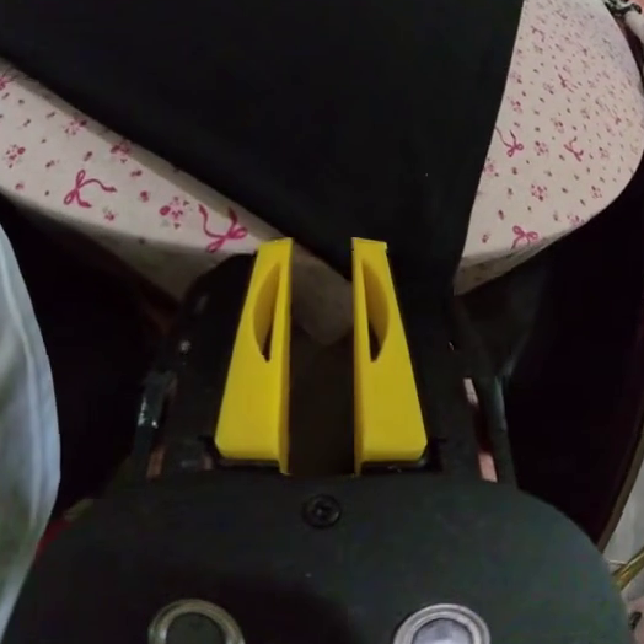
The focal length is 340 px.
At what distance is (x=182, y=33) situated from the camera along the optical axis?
187mm

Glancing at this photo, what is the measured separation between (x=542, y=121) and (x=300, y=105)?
0.789 feet

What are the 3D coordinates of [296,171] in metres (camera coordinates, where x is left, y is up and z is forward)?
(0.016, 0.092, 0.196)

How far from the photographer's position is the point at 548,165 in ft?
0.80

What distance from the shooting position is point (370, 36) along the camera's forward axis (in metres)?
0.22

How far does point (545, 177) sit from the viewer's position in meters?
0.24

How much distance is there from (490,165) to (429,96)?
0.07 metres

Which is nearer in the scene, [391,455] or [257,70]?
[391,455]

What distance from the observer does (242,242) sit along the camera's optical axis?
189 millimetres

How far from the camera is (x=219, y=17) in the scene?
19.4cm

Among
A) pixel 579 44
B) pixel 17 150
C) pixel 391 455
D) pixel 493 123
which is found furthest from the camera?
pixel 579 44

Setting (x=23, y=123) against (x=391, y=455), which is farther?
(x=23, y=123)

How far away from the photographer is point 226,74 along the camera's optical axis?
0.631 feet

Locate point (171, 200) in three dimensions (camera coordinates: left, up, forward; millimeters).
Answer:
(91, 69, 183)

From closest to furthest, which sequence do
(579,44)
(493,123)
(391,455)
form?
1. (391,455)
2. (493,123)
3. (579,44)

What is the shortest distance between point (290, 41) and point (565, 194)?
0.886 feet

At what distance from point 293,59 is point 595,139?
0.33 meters

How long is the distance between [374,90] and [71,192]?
0.23 metres

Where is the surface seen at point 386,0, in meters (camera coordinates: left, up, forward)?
(-0.066, 0.301, 0.227)

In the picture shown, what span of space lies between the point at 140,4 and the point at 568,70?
1.586ft

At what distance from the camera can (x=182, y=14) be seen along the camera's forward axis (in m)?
0.19

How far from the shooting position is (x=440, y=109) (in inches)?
8.78
